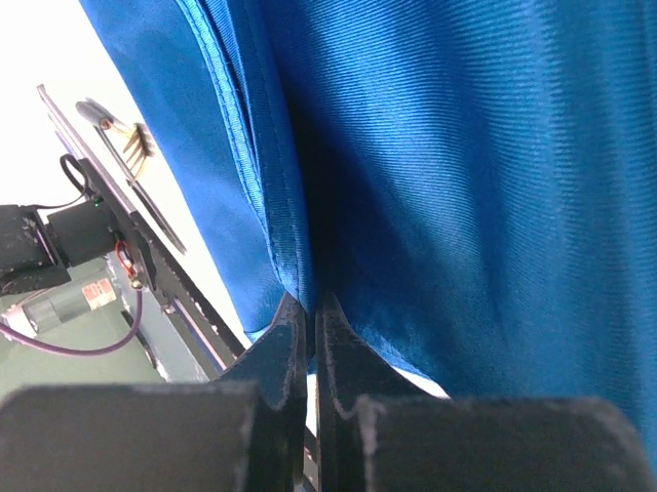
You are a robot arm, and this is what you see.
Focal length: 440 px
Comparing point 387,123 and point 85,238, the smaller distance from the camera belongs to point 387,123.
The direct distance between point 85,238 and point 435,188 works out to 463 mm.
Point 109,317 is more remote from the camera than point 435,188 by 867 mm.
Going straight from point 109,317 to point 387,123 covers 1016 mm.
